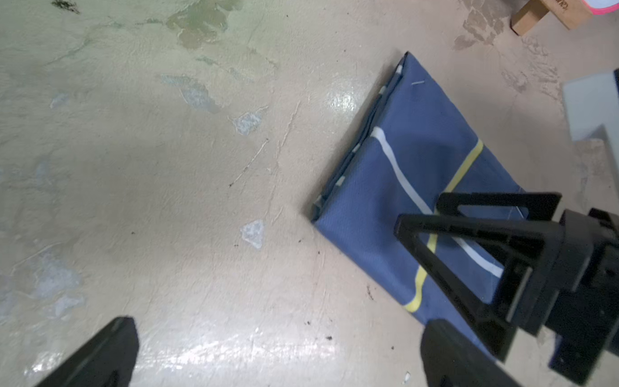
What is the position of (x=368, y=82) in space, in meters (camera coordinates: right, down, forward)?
(0.048, -0.086, 0.245)

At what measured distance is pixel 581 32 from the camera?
16.07 inches

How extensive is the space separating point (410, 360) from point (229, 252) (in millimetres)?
167

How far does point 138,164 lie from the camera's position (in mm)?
168

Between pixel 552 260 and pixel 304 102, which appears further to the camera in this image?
pixel 304 102

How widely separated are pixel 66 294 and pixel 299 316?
0.446 ft

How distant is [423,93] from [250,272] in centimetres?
19.3

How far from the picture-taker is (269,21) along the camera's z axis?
206mm

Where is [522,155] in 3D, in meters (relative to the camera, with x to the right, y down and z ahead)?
(0.223, -0.040, 0.335)

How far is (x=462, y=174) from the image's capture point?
10.82 inches

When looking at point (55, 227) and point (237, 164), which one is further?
point (237, 164)

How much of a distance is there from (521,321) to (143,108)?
0.733 feet

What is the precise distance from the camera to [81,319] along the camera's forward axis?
155 millimetres

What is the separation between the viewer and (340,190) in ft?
0.71

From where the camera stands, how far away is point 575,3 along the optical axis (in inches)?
11.17

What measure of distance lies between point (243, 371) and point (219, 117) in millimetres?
150

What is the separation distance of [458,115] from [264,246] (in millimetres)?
203

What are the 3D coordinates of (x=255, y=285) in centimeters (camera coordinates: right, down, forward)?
(-3.6, 5.5, 19.9)

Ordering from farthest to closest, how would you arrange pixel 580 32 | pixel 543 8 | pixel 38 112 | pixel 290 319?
pixel 580 32
pixel 543 8
pixel 290 319
pixel 38 112

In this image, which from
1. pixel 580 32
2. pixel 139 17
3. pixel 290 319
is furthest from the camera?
pixel 580 32

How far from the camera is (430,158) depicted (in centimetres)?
25.9

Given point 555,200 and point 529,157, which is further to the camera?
point 529,157

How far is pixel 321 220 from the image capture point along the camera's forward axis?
20.9 cm
